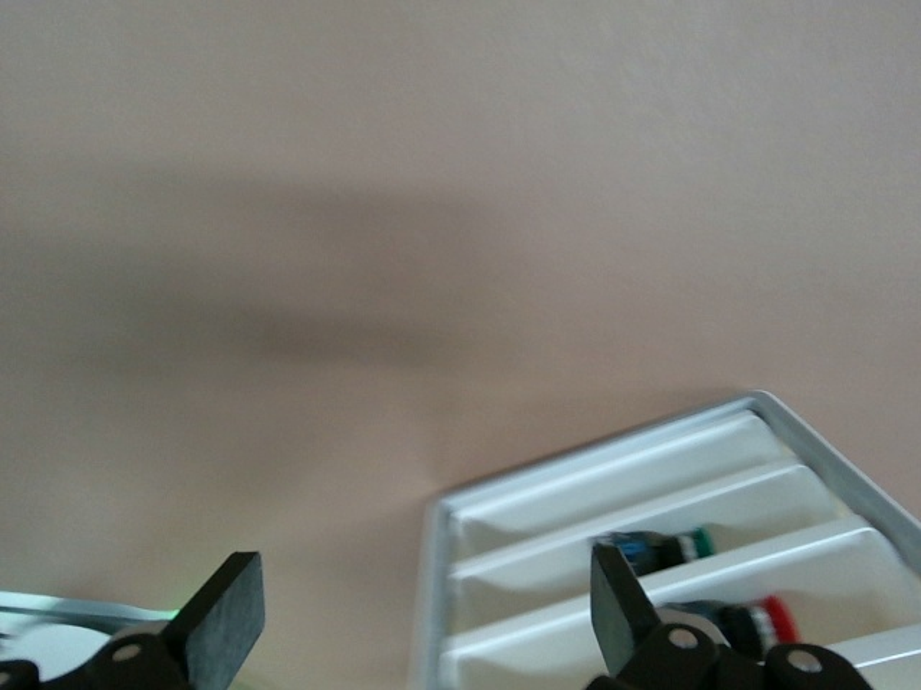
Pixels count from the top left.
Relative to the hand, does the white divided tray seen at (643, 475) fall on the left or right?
Right, no doubt.

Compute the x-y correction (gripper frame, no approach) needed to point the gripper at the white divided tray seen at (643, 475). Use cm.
Shift 14.8 cm right and 5.7 cm down.

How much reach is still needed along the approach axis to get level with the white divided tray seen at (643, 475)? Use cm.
Looks like 26.2 cm.

